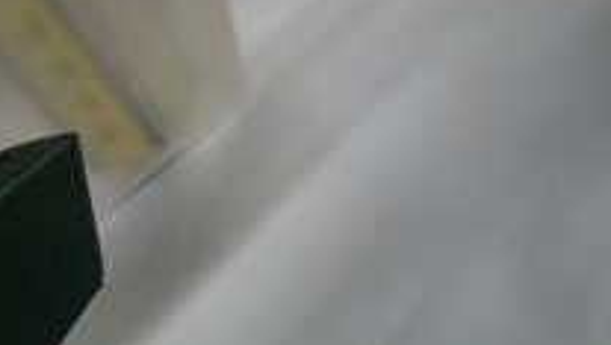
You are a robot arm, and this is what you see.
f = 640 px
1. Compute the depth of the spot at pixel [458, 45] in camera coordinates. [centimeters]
That's 21.6 centimeters.
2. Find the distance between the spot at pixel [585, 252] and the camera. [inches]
It's roughly 6.3 inches from the lens.
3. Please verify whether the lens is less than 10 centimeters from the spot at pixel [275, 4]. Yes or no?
No.
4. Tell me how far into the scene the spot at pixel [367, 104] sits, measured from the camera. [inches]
Roughly 8.2 inches.
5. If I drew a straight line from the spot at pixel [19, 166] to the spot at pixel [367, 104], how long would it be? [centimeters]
Estimated: 14.5 centimeters.
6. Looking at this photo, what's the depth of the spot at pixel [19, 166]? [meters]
0.075 meters from the camera.
